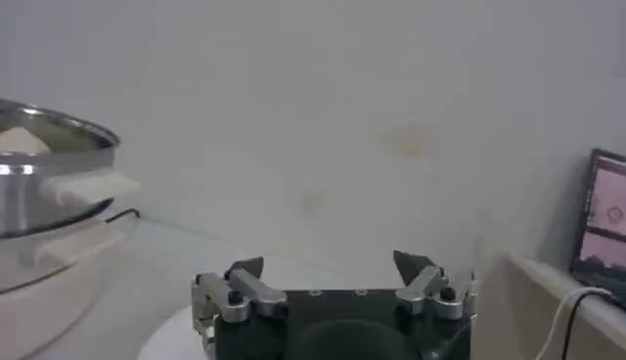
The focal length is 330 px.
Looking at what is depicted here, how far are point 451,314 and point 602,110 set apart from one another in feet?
2.246

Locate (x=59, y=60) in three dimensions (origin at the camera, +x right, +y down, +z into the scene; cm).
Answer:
(-52.5, -25.6, 65.2)

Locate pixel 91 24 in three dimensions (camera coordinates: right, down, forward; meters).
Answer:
(-0.449, -0.321, 0.638)

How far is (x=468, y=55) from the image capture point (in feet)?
1.890

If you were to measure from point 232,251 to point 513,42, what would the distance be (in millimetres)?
650

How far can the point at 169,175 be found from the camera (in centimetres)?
65.4

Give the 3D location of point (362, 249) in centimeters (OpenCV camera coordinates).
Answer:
(9.3, 13.0, 66.6)

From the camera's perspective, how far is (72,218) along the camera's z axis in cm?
30.7

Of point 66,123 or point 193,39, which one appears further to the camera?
point 193,39

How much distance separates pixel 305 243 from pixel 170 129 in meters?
0.353

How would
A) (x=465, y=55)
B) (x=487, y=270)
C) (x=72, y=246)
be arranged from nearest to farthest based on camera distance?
(x=72, y=246) → (x=465, y=55) → (x=487, y=270)

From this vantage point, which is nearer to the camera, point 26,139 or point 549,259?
point 26,139

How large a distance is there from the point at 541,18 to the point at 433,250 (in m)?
0.462

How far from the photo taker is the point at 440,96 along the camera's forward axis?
0.593 metres

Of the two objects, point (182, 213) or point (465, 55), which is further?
point (182, 213)

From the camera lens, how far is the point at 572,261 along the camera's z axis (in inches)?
23.31

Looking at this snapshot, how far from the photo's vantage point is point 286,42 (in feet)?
1.944

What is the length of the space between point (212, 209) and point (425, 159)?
0.436 m

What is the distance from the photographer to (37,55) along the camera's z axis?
0.653m

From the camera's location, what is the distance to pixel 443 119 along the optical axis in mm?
602

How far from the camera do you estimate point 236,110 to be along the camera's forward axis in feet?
2.047

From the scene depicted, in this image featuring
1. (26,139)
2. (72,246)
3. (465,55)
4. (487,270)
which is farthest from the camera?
(487,270)

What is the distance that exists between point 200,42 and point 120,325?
1.615 ft
